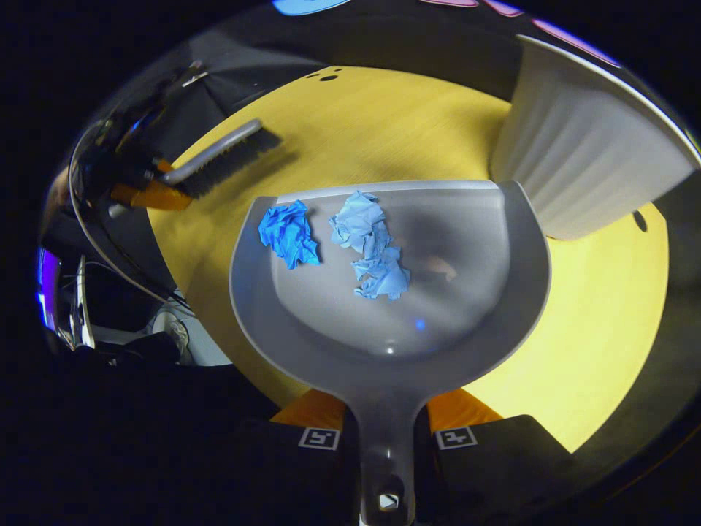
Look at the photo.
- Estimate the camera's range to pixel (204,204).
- 12.1 inches
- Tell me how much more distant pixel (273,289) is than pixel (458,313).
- 1.5 inches
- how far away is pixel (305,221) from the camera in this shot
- 7.0 inches
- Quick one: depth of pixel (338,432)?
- 2.7 inches
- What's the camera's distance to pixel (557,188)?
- 4.9 inches
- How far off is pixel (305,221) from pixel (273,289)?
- 2.6 inches
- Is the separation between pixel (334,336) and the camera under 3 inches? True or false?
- false
